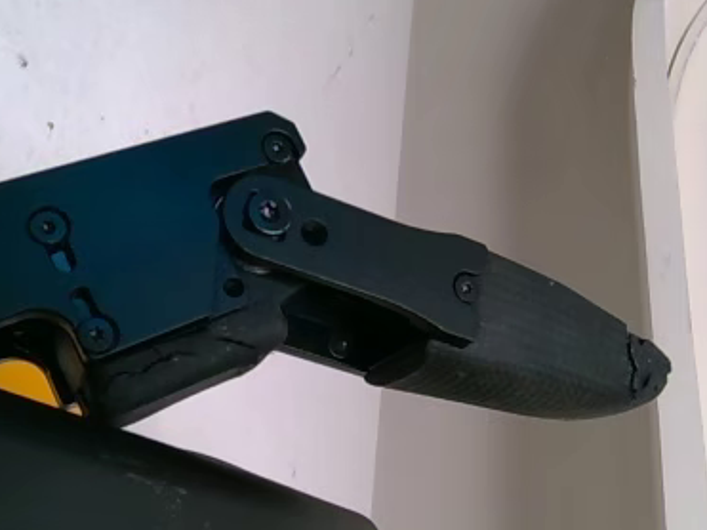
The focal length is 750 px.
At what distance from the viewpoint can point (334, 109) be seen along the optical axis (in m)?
0.652

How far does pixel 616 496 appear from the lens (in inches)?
26.79

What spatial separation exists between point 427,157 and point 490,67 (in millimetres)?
162

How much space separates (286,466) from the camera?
1.656 ft

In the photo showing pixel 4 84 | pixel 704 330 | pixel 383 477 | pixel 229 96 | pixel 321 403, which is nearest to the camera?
pixel 4 84

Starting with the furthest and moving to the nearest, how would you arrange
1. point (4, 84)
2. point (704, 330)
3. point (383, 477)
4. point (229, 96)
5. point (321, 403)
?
point (704, 330)
point (383, 477)
point (321, 403)
point (229, 96)
point (4, 84)

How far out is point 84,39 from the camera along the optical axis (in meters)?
0.330

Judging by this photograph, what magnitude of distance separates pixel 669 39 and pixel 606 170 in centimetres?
34.4

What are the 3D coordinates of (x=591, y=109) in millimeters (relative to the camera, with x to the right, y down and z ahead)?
(292, -189, 955)

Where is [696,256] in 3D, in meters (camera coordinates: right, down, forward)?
(0.437, -0.009, 0.979)

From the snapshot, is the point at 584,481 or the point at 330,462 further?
the point at 584,481

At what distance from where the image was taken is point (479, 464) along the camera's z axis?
2.246 feet

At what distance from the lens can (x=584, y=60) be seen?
98.6 centimetres

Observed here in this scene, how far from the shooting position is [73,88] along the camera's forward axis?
32.0cm

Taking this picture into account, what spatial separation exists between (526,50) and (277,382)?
2.130ft

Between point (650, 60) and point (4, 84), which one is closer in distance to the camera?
point (4, 84)

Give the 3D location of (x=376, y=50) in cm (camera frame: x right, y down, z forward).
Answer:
(2.2, -21.8, 79.5)

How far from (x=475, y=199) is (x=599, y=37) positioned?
304 millimetres

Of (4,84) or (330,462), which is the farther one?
(330,462)

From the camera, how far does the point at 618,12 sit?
3.368 ft

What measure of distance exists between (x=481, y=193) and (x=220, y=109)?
19.42 inches

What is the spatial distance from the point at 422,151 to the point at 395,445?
14.27 inches

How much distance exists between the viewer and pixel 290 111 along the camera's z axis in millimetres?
558
